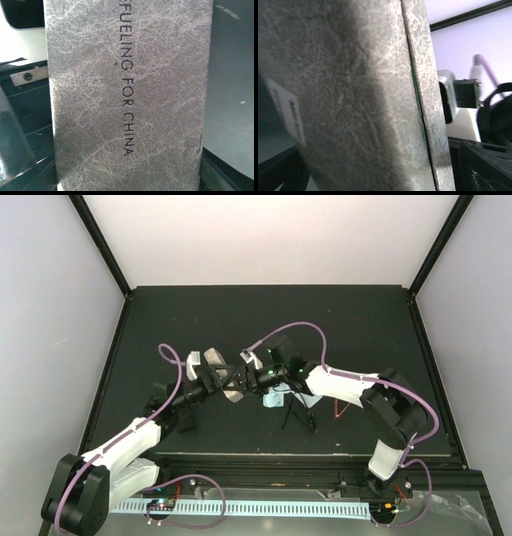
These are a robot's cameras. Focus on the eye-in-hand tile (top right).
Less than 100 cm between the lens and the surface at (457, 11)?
yep

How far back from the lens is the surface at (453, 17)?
78.2 cm

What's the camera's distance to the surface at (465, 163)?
8.6 cm

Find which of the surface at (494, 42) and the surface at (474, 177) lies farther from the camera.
the surface at (494, 42)

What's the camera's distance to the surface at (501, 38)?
70.6 cm

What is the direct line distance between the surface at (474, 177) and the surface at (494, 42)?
83.8 cm

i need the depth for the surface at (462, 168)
8.9 cm

